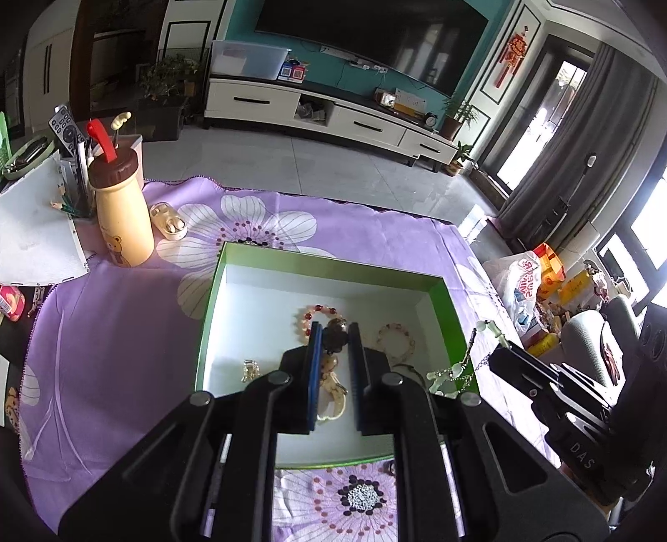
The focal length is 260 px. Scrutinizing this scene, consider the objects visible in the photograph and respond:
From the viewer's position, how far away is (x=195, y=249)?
30.9 cm

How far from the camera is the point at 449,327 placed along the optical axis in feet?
0.958

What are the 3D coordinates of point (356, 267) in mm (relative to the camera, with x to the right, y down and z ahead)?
(26, 3, 289)

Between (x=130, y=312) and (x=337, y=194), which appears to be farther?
(x=337, y=194)

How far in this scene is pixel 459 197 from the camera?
2031 mm

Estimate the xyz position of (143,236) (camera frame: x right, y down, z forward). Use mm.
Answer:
(-234, -35, 251)

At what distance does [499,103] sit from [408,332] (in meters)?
2.792

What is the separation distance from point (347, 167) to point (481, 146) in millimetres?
1791

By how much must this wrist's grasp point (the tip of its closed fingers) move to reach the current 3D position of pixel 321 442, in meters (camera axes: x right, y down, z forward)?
(-0.012, 0.143, 0.080)

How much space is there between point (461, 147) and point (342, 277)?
2516 mm

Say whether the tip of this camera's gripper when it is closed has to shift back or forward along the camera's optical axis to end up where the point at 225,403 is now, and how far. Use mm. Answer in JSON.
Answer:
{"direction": "back", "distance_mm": 59}

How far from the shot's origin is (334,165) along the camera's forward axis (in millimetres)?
1560

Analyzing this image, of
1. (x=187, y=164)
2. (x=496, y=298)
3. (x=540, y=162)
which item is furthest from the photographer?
(x=540, y=162)

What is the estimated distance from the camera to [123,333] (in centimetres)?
20.3

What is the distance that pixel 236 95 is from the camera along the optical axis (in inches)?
49.71

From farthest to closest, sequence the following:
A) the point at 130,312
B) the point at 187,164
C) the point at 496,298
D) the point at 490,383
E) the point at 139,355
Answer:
1. the point at 187,164
2. the point at 496,298
3. the point at 490,383
4. the point at 130,312
5. the point at 139,355

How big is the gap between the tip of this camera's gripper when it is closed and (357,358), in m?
0.039

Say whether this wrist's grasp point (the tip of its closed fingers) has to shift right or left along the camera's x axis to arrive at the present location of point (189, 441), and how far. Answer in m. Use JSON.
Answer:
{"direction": "left", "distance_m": 0.038}

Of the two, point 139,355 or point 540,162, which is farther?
point 540,162

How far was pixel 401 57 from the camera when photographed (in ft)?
4.725

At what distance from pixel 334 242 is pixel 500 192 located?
267.9 centimetres

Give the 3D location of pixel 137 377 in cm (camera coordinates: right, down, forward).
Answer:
(-19.8, 11.4, 18.3)

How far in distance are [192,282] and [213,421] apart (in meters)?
0.255

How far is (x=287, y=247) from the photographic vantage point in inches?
14.57

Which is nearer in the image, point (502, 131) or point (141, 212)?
point (141, 212)

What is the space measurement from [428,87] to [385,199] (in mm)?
1230

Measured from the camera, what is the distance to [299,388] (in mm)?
77
